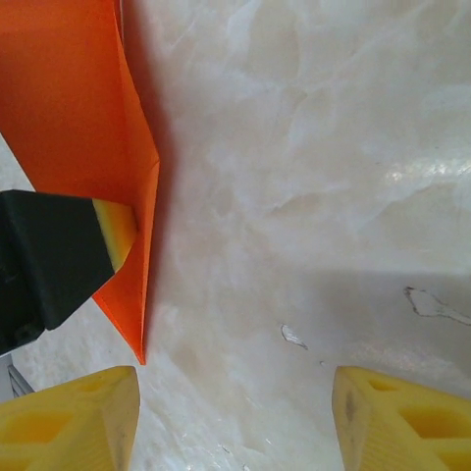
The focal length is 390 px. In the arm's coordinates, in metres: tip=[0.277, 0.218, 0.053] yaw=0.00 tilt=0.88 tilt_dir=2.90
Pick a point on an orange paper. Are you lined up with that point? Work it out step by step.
Orange paper: pixel (42, 63)
Where the gripper would land if lowered vertically: (340, 329)
Error right in the image ≈ -0.150 m
Error up in the image ≈ 0.093 m
Image right, in the arm's axes = (cos(yaw), sin(yaw)) = (cos(0.00), sin(0.00)) = (1.000, 0.000)
Image up, in the arm's axes = (-sin(yaw), cos(yaw)) = (0.000, 1.000)
Move = error right × image right + error up × image up = -0.150 × (1.000, 0.000) + 0.093 × (0.000, 1.000) = (-0.150, 0.093) m
Goal = tip + move = (0.277, 0.218) + (-0.150, 0.093) = (0.127, 0.311) m
Length of the move = √((-0.150)² + 0.093²) = 0.176 m
Lined up (within 0.02 m)? 0.176 ≥ 0.02, so no
